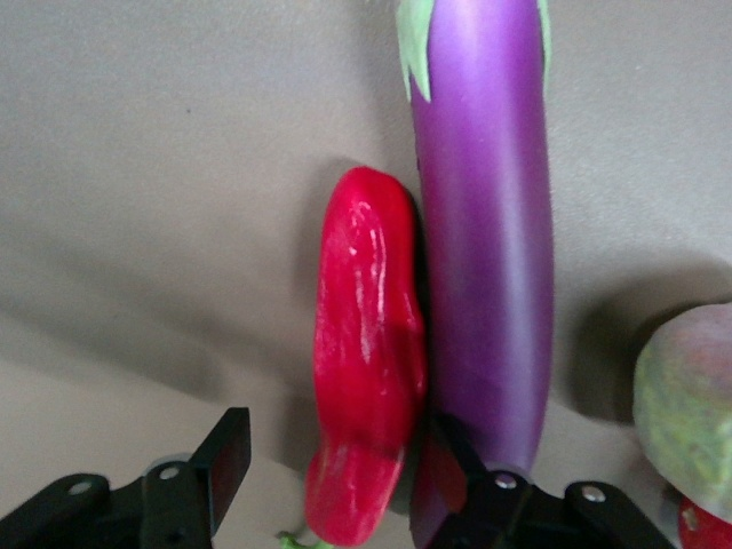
camera to the eggplant @ 485,229 distance pls
Options: 2.9 inches | 4.6 inches
4.6 inches

Quick one: depth of the point at 21,277?
Options: 6.2 inches | 12.0 inches
6.2 inches

Give me the direct distance from the eggplant @ 485,229 to the point at 339,508.
Options: 1.3 inches | 2.3 inches | 0.7 inches | 4.0 inches
4.0 inches

distance camera the chili @ 366,342
Options: 5.1 inches | 8.5 inches
5.1 inches

Now find how far the pale fruit @ 686,412 is from the chili @ 366,342.
Options: 2.7 inches | 4.2 inches | 1.8 inches
4.2 inches

What distance is the pale fruit @ 686,412 from the camera at?
Options: 9.8 inches | 17.3 inches | 5.5 inches | 30.4 inches
5.5 inches

Could you estimate how far the point at 339,508 is from the camera?
Options: 8.9 inches | 5.7 inches | 13.6 inches | 21.0 inches
5.7 inches

Of the point at 549,301 and the point at 273,249, is the latter farther from the camera?
Options: Yes | No
Yes

